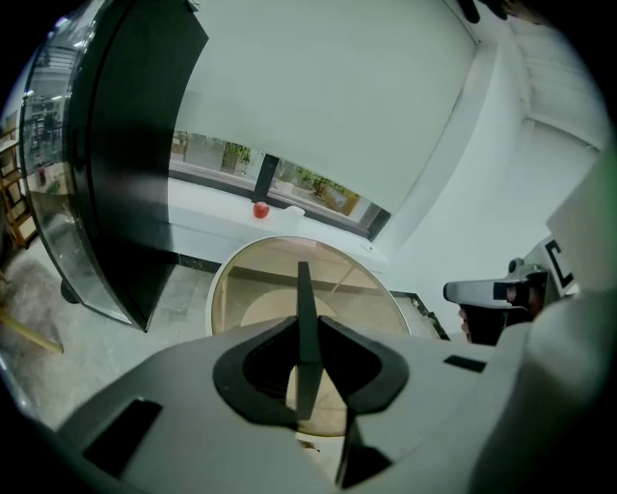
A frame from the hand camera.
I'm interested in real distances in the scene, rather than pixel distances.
As the crow flies, point 273,169 to point 435,270 is 170 cm.
The scene depth at point 341,164 is 68 cm.
The distance between the camera and point 203,324 comes out to 51 cm.
The segment joining point 203,324 and point 415,251 has a length of 134 cm.
The photo places point 415,251 at a depth of 93 cm.
From the lens, point 435,270 is about 121 cm away.
Between point 286,160 and point 432,287, the one that comes first in depth is point 286,160.
Point 273,169 has a depth from the camera of 69 cm.
